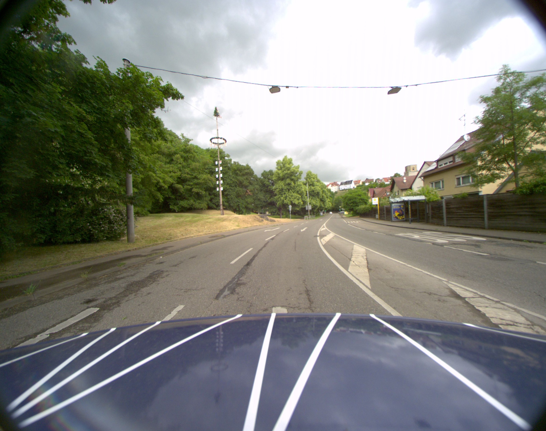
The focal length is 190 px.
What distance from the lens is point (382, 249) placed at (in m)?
8.58

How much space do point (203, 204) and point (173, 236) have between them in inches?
1026

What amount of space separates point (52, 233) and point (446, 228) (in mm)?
21957

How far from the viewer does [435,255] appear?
285 inches

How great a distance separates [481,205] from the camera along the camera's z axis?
1164 cm

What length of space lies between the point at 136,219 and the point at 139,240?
1440 mm

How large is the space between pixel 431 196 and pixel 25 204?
24.5 m

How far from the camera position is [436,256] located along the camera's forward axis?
23.3 feet

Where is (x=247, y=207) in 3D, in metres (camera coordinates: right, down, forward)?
(-8.71, -3.22, 62.51)

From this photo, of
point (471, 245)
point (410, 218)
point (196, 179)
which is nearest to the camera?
point (471, 245)

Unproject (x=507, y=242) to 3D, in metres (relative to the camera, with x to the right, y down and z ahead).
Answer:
(10.33, 1.12, 8.49)

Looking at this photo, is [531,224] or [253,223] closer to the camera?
[531,224]

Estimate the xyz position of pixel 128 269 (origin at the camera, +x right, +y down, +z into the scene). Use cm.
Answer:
(-467, 167, 614)

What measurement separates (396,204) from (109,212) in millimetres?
26321

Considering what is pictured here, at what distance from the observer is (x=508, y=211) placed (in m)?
10.2

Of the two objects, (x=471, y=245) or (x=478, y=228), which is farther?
(x=478, y=228)

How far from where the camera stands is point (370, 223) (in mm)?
25097

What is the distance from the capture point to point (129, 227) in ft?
32.9

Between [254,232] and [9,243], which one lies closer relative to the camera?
[9,243]

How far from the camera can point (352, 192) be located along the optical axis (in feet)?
168

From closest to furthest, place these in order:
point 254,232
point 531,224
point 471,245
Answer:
point 471,245, point 531,224, point 254,232

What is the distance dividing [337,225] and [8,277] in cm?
2440

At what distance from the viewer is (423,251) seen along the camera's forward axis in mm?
8061
